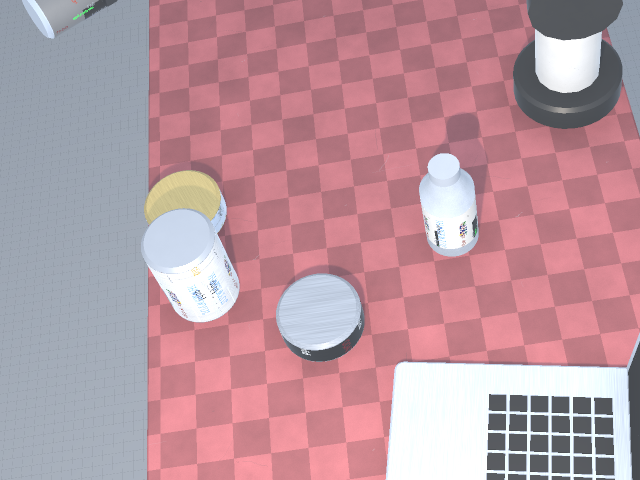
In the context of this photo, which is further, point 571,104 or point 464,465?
point 571,104

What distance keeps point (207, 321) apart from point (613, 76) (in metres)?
0.499

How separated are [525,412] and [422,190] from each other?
0.757 feet

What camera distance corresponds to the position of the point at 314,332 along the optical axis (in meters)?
1.056

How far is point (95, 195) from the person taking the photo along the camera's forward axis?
2029mm

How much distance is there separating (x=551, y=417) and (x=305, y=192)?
367mm

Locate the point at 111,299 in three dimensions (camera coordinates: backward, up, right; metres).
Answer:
(-1.903, -0.104, -0.364)

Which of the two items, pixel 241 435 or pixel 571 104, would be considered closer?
pixel 241 435

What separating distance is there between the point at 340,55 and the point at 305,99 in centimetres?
7.3

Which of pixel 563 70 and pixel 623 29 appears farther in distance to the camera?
pixel 623 29

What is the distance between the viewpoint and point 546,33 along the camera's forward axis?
1.056 metres

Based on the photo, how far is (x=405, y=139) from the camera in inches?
47.30

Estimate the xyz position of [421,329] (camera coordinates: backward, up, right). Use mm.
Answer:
(-1077, -88, 100)

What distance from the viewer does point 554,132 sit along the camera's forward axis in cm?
117.2

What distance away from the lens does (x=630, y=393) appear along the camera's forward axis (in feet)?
3.203

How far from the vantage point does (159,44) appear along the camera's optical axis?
134.1 centimetres

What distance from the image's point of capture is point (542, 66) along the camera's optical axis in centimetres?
114.1
